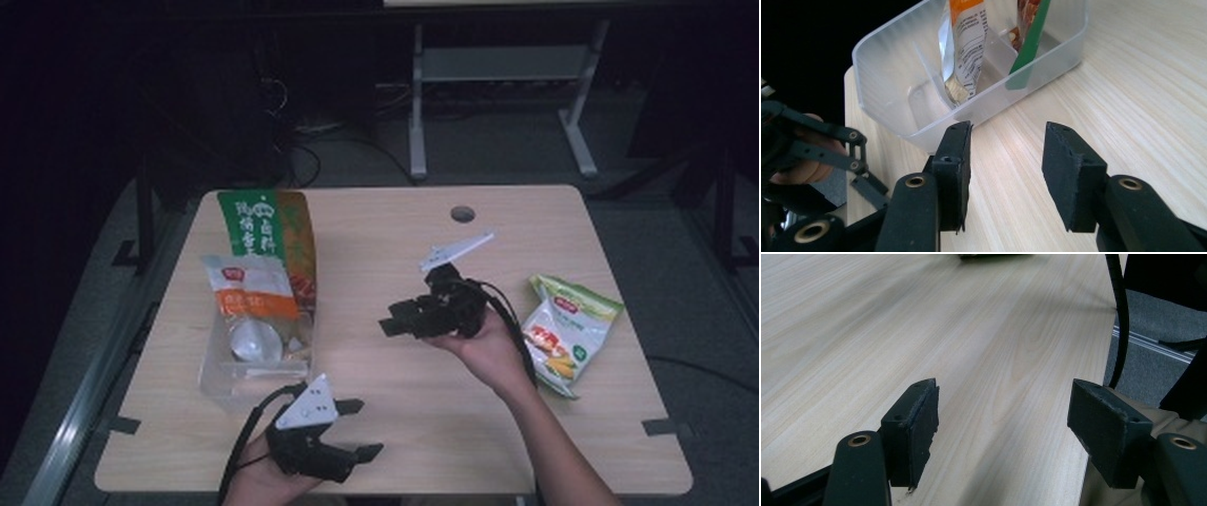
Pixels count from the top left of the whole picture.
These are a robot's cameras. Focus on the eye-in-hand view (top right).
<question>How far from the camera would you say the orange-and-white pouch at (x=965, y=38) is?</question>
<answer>Somewhere near 24.9 centimetres.</answer>
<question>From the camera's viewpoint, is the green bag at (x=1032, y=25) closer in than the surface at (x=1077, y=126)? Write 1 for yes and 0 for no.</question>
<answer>1</answer>
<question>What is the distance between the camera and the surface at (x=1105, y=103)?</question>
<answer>Around 24.4 centimetres.</answer>
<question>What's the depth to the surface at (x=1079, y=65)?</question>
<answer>It's roughly 28.2 centimetres from the lens.</answer>
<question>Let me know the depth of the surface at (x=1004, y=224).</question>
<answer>21.4 centimetres.</answer>
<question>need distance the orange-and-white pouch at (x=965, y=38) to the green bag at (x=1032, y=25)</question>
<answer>I get 7.8 centimetres.</answer>
